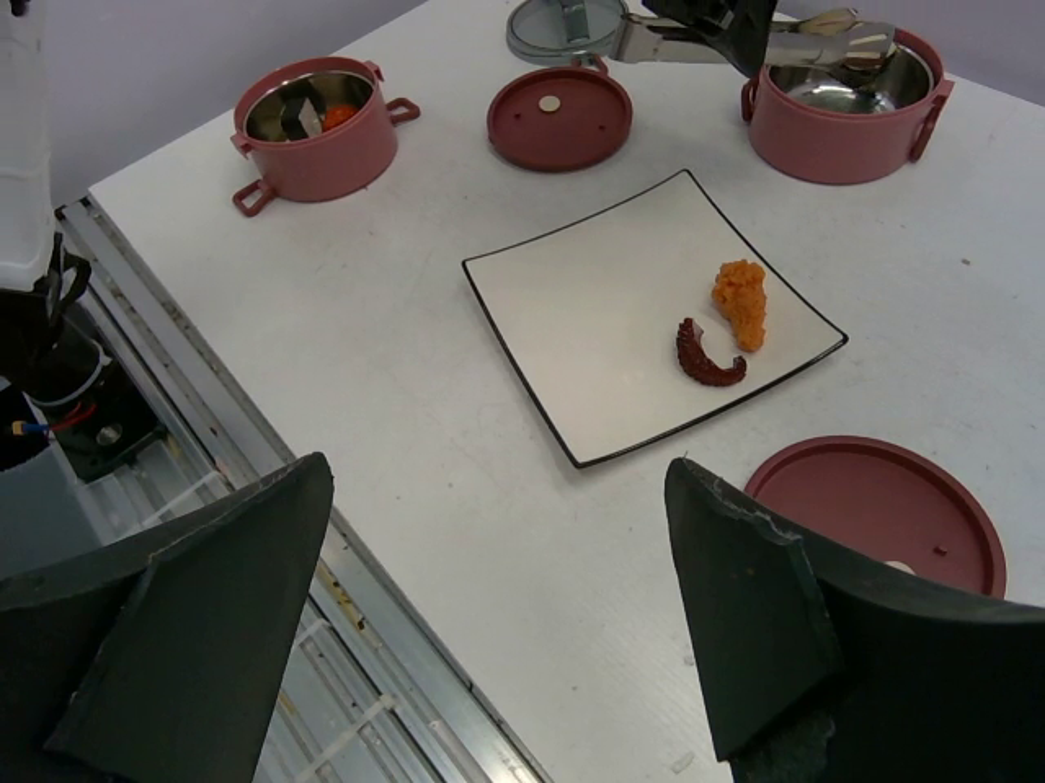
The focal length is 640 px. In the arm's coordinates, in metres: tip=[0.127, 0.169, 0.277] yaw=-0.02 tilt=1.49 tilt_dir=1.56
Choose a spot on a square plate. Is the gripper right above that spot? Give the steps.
Square plate: pixel (585, 302)
Spot straight below the gripper: (570, 691)
Gap right in the image: about 0.022 m
Gap up in the image: about 0.283 m
Image right, in the arm's axes = (cos(yaw), sin(yaw)) = (cos(-0.02), sin(-0.02)) = (1.000, -0.020)
Image up, in the arm's axes = (-sin(yaw), cos(yaw)) = (0.020, 1.000)
Move = gap right * image right + gap up * image up = 0.022 * (1.000, -0.020) + 0.283 * (0.020, 1.000) = (0.028, 0.283) m
New position = tip + move = (0.127, 0.169) + (0.028, 0.283) = (0.155, 0.452) m
Distance to move = sqrt(0.028^2 + 0.283^2) = 0.284 m
Lined up (within 0.02 m)? 0.284 >= 0.02, so no
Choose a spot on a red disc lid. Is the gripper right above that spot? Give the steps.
Red disc lid: pixel (872, 496)
Spot straight below the gripper: (570, 691)
Gap right in the image: about 0.195 m
Gap up in the image: about 0.109 m
Image right, in the arm's axes = (cos(yaw), sin(yaw)) = (cos(-0.02), sin(-0.02)) = (1.000, -0.020)
Image up, in the arm's axes = (-sin(yaw), cos(yaw)) = (0.020, 1.000)
Move = gap right * image right + gap up * image up = 0.195 * (1.000, -0.020) + 0.109 * (0.020, 1.000) = (0.197, 0.105) m
New position = tip + move = (0.127, 0.169) + (0.197, 0.105) = (0.324, 0.274) m
Distance to move = sqrt(0.197^2 + 0.105^2) = 0.223 m
Lined up (within 0.02 m)? 0.223 >= 0.02, so no
